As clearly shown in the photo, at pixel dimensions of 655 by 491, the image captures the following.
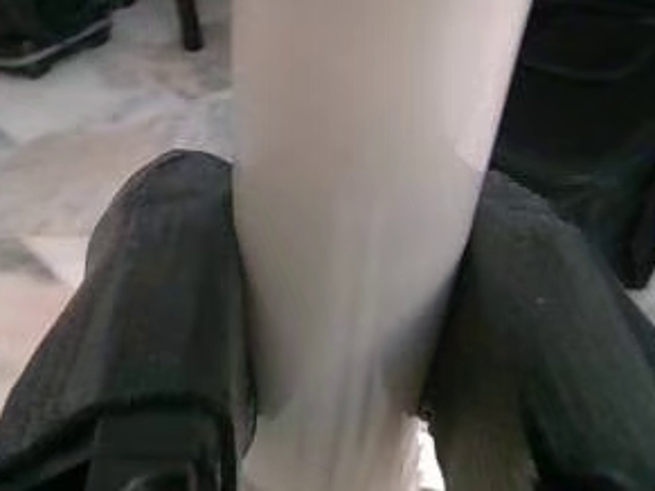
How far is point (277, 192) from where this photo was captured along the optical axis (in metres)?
0.08

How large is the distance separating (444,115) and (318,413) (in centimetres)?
3.3

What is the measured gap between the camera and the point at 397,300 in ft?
0.26

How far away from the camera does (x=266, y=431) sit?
9.0cm

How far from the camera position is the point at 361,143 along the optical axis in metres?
0.07

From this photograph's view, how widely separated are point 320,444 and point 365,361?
0.49 inches

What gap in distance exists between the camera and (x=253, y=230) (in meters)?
0.08

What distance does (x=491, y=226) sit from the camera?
0.262 ft

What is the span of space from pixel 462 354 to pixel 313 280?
0.047ft

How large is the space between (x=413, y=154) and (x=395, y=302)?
0.050ft

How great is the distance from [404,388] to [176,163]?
3.8 cm

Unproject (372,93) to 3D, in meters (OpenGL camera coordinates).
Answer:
(0.003, 0.011, -0.066)

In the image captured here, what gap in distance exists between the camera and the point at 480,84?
0.07m

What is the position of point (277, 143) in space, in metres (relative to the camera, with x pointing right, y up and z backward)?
(-0.004, 0.009, -0.076)

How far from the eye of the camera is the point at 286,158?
0.08m

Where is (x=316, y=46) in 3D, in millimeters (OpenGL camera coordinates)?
(-1, 15, -67)

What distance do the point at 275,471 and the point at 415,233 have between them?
0.109 feet

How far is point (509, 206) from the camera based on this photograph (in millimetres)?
91
